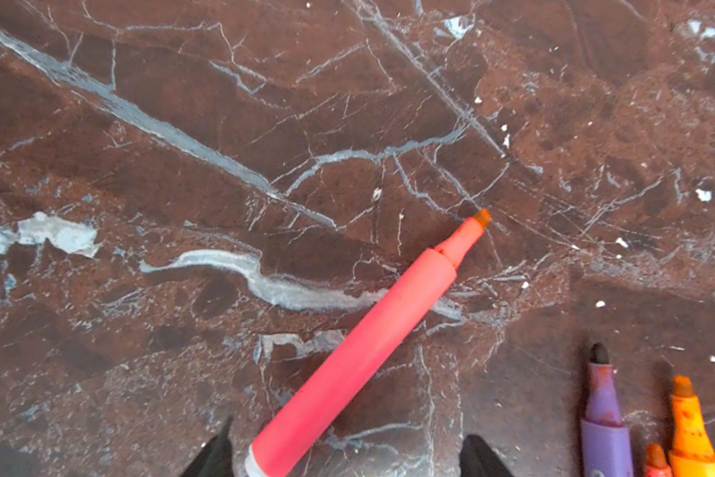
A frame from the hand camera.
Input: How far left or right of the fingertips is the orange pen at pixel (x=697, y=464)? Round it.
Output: Right 0.12 m
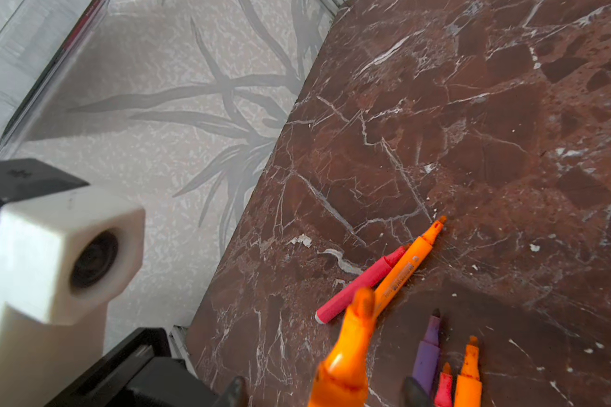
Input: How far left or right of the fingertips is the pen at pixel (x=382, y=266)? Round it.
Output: Right 0.06 m
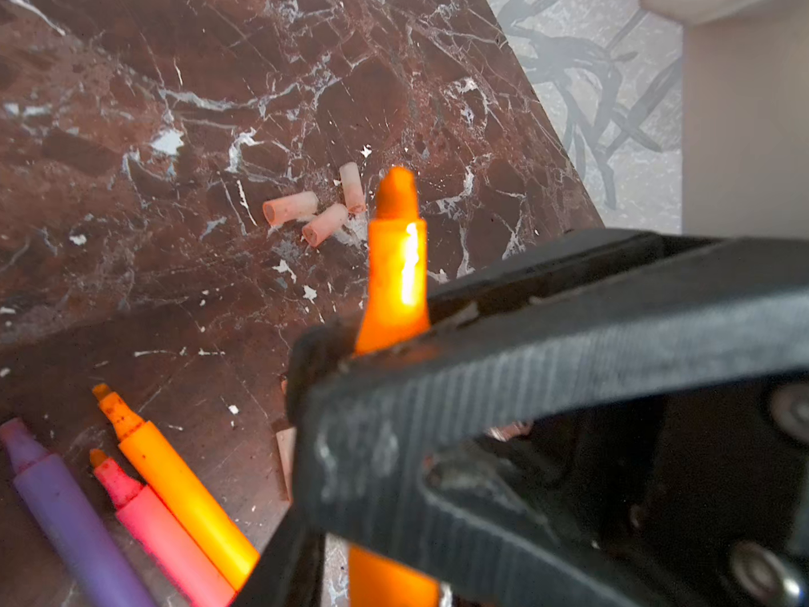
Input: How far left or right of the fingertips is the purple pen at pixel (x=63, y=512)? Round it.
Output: Left 0.13 m
